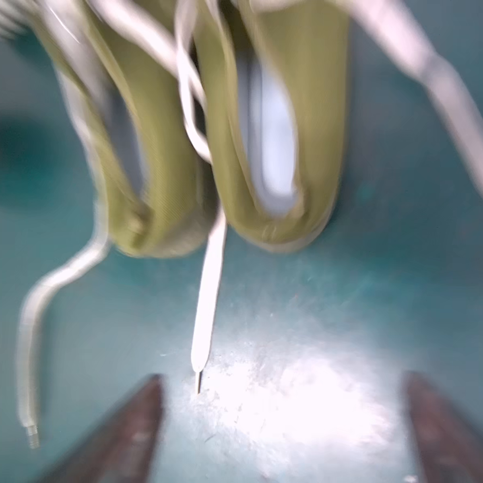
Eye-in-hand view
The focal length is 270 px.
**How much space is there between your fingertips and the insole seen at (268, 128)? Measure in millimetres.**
146

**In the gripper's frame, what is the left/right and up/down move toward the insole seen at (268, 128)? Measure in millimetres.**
7 to the left / 68 up

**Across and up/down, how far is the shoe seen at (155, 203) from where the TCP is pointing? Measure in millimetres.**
77 to the left / 30 up

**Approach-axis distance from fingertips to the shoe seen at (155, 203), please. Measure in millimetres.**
96

